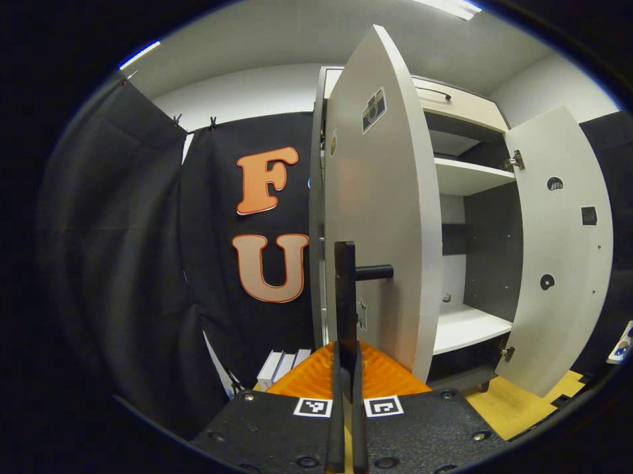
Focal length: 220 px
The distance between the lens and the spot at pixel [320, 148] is 13.7 inches.
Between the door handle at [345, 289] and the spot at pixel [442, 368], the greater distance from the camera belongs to the spot at pixel [442, 368].
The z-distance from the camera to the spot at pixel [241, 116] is 36.1 inches.
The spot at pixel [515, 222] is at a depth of 14.1 inches.
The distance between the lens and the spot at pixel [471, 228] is 22.7 inches.
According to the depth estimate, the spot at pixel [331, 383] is 3.1 inches from the camera.
